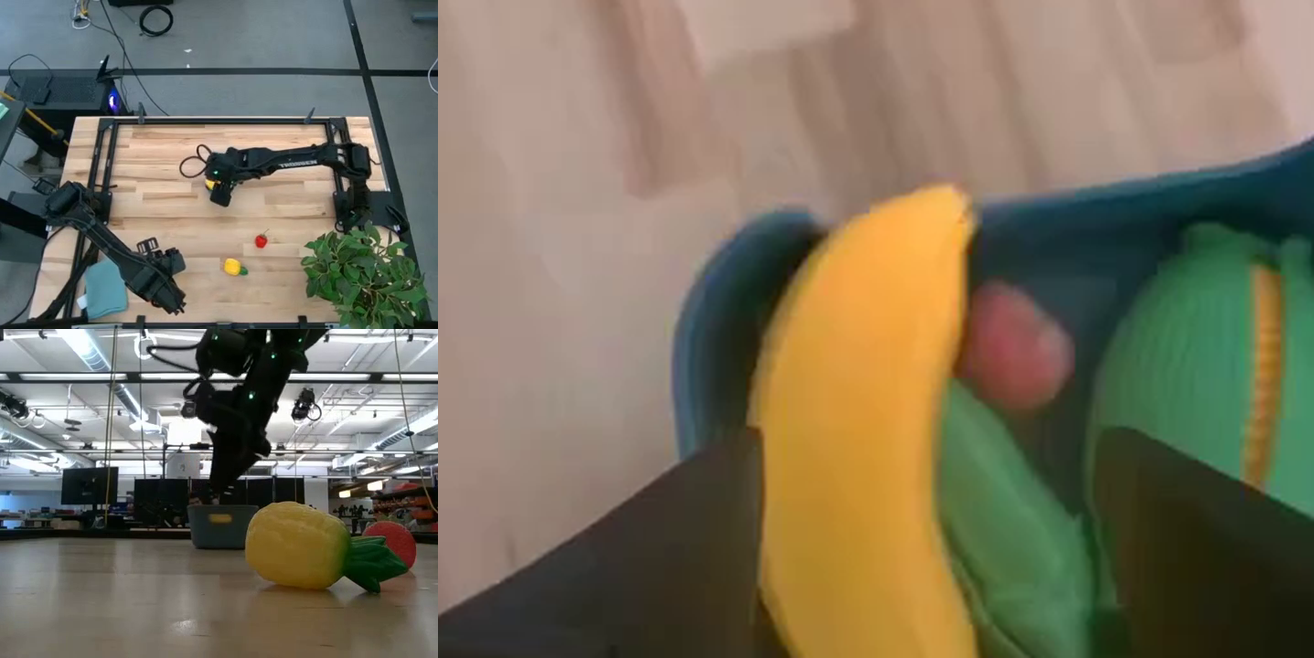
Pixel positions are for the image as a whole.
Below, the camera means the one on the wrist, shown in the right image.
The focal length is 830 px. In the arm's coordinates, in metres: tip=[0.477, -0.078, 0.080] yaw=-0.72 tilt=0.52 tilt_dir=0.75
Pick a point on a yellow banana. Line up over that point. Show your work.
Yellow banana: at (859, 458)
Going straight down, the gripper lands at: (920, 451)
Offset right in the image ≈ -0.010 m
Offset up in the image ≈ -0.001 m
Image right, in the arm's axes = (cos(yaw), sin(yaw)) = (cos(-0.72), sin(-0.72)) = (0.752, -0.659)
Image up, in the arm's axes = (-sin(yaw), cos(yaw)) = (0.659, 0.752)
Move = offset right * image right + offset up * image up = -0.010 * (0.752, -0.659) + (-0.001) * (0.659, 0.752) = (-0.008, 0.006) m
New position = tip + move = (0.477, -0.078) + (-0.008, 0.006) = (0.469, -0.072) m
Length of the move = sqrt((-0.008)^2 + 0.006^2) = 0.010 m
Lined up to begin with (within 0.02 m)? 0.010 < 0.02, so yes
